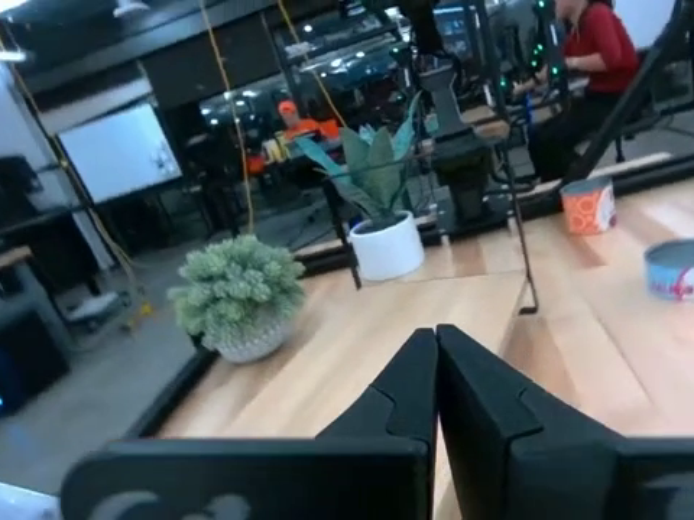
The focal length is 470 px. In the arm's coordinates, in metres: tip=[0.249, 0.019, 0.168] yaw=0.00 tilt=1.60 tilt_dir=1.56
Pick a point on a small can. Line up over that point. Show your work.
Small can: at (684, 267)
Where the gripper would land: below the image
Error right in the image ≈ 0.213 m
Error up in the image ≈ 0.288 m
Image right, in the arm's axes = (cos(yaw), sin(yaw)) = (cos(0.00), sin(0.00)) = (1.000, 0.000)
Image up, in the arm's axes = (-sin(yaw), cos(yaw)) = (0.000, 1.000)
Move = error right · image right + error up · image up = 0.213 · (1.000, 0.000) + 0.288 · (0.000, 1.000) = (0.213, 0.288) m
Goal = tip + move = (0.249, 0.019) + (0.213, 0.288) = (0.462, 0.307) m
Length of the move = √(0.213² + 0.288²) = 0.358 m
Lined up before moving (within 0.02 m)? 0.358 ≥ 0.02, so no
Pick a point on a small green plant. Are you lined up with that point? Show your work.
Small green plant: at (242, 295)
Where the gripper would land: below the image
Error right in the image ≈ -0.198 m
Error up in the image ≈ 0.358 m
Image right, in the arm's axes = (cos(yaw), sin(yaw)) = (cos(0.00), sin(0.00)) = (1.000, 0.000)
Image up, in the arm's axes = (-sin(yaw), cos(yaw)) = (0.000, 1.000)
Move = error right · image right + error up · image up = -0.198 · (1.000, 0.000) + 0.358 · (0.000, 1.000) = (-0.198, 0.358) m
Goal = tip + move = (0.249, 0.019) + (-0.198, 0.358) = (0.051, 0.377) m
Length of the move = √((-0.198)² + 0.358²) = 0.409 m
Lined up (within 0.02 m)? 0.409 ≥ 0.02, so no
